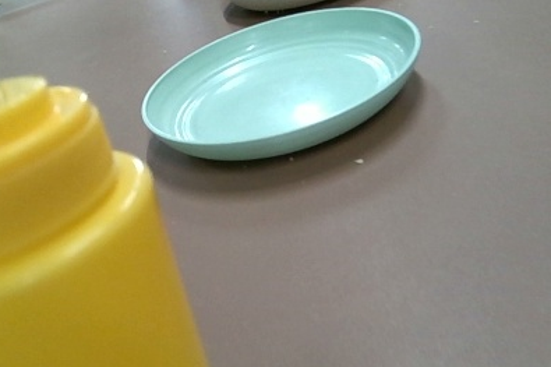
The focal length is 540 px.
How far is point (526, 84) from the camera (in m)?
0.319
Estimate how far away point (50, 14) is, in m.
0.878
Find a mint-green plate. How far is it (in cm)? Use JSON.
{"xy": [274, 90], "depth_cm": 40.0}
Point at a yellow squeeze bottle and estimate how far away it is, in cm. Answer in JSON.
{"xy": [17, 288], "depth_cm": 7.1}
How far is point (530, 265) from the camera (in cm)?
21.6
